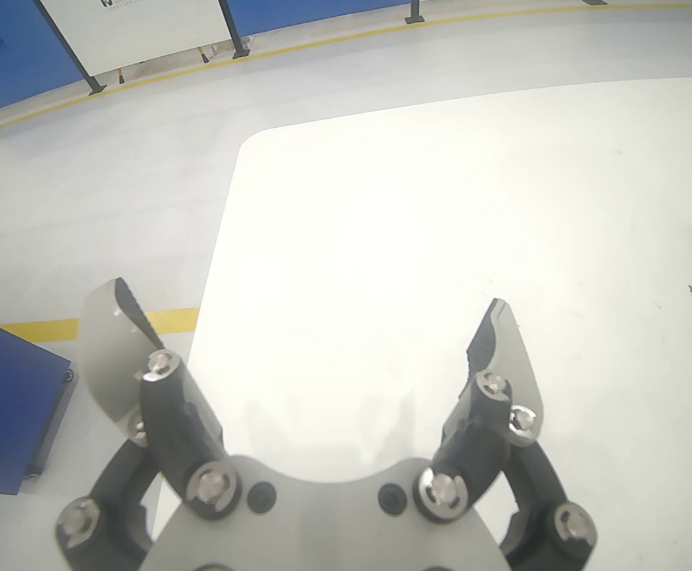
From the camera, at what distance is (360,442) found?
0.800 ft

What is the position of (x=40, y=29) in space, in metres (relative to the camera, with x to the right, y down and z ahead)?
(-2.698, -2.272, 2.293)

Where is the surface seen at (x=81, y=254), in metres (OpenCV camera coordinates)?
(-1.371, -0.162, 1.481)

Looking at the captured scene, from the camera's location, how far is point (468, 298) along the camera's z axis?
30.3cm

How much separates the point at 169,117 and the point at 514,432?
2777mm

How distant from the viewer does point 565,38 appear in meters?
2.002

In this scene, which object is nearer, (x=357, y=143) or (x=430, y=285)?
(x=430, y=285)

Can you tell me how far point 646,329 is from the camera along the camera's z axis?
0.264m

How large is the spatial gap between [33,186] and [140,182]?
100.3cm

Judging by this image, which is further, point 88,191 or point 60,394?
point 88,191

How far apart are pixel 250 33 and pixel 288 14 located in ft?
1.235

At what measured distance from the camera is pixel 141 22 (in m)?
2.356

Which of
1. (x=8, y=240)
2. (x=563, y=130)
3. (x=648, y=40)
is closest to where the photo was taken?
(x=563, y=130)

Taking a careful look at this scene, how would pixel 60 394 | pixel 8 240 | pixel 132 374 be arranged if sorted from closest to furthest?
pixel 132 374
pixel 60 394
pixel 8 240

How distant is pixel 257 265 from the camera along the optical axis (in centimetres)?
35.9

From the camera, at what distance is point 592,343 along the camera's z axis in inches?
10.40

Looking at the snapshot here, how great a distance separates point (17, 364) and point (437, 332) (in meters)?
1.325

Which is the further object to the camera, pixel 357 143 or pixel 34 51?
pixel 34 51

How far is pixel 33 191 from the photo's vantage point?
6.235 ft

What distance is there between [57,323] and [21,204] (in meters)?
1.265

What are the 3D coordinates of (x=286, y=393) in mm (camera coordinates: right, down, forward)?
(-53, 96, 272)

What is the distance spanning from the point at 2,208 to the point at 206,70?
190.0 cm

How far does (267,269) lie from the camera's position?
0.354m
